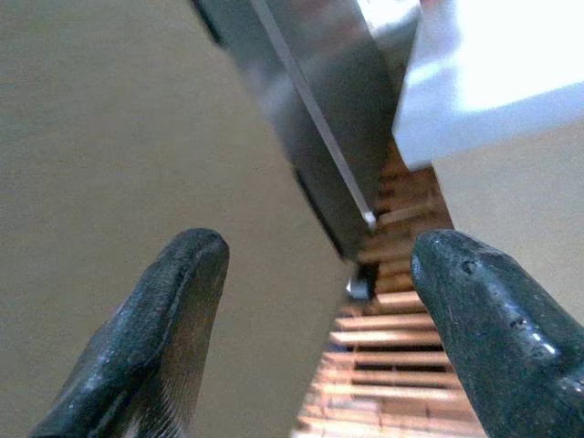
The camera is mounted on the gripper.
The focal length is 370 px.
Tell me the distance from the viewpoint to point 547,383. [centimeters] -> 5.6
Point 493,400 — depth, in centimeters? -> 6.8
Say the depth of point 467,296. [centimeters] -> 7.4
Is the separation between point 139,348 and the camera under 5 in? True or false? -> True
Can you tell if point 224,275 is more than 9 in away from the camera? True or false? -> False
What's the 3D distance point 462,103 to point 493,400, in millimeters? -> 327
